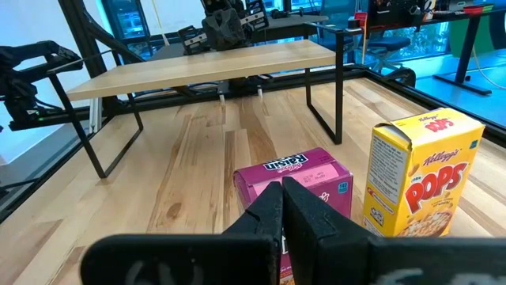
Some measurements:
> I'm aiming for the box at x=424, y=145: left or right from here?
Right
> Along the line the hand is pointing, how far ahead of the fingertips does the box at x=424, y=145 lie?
Roughly 0.079 metres
